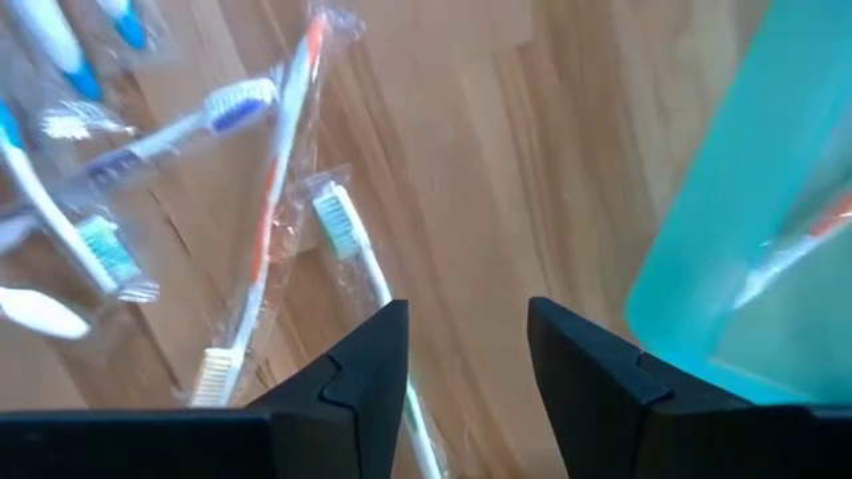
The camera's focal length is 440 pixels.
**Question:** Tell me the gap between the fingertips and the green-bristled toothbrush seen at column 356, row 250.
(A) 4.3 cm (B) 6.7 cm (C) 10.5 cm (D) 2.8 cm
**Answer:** (C)

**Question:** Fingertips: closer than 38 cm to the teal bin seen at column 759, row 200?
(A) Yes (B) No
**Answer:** (A)

